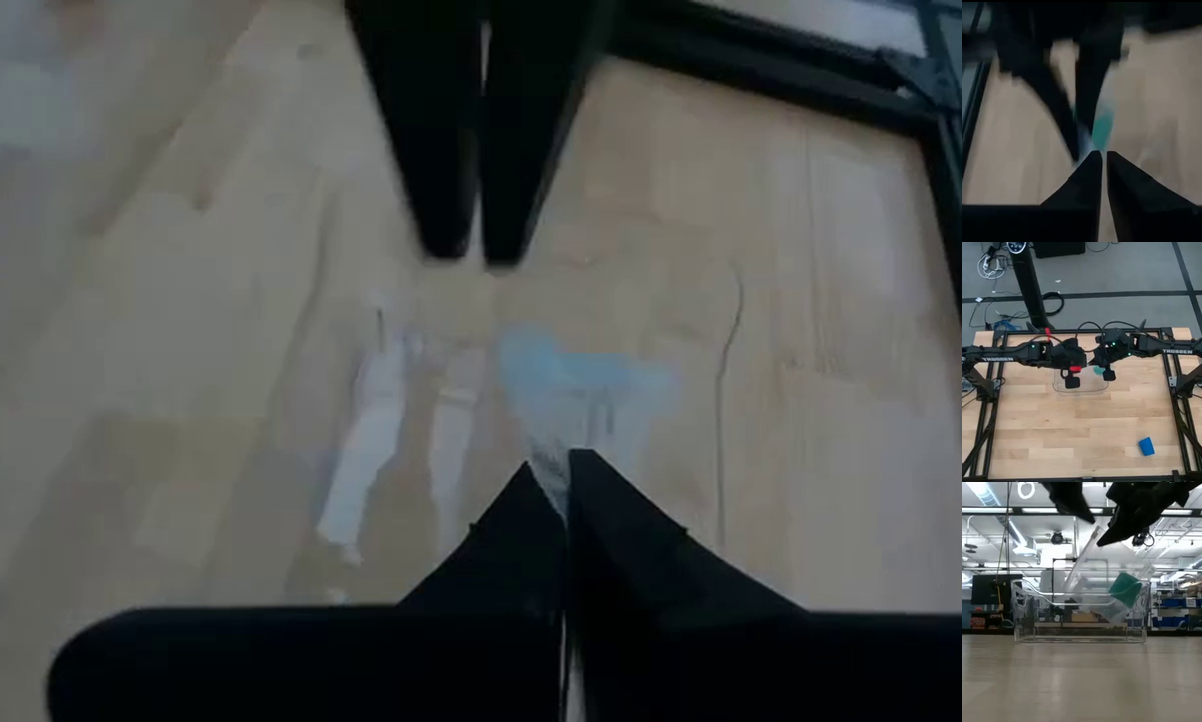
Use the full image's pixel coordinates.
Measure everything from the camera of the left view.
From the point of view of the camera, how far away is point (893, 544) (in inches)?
12.99

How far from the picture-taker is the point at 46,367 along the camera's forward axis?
1.028 feet

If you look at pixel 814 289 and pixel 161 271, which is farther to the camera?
pixel 814 289

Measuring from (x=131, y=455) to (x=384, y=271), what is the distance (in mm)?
158

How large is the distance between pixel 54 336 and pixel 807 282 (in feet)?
1.41

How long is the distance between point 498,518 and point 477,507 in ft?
0.78

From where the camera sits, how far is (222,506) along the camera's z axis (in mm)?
293

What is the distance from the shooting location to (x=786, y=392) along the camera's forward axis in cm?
36.8

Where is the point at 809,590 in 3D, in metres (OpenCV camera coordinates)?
(0.159, 0.111, 0.311)

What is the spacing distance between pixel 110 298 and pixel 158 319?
28mm

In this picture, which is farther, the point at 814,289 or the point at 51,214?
the point at 814,289

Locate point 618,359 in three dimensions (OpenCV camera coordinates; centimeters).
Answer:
(7.7, -0.1, 36.3)

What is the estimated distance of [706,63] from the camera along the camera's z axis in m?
0.49

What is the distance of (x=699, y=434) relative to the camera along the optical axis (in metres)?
0.35

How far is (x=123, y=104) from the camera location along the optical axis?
0.41 m

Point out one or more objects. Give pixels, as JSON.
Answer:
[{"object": "clear wrap", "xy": [540, 434]}]

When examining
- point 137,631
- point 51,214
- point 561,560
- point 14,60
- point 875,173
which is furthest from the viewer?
point 875,173

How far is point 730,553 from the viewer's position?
0.32 metres
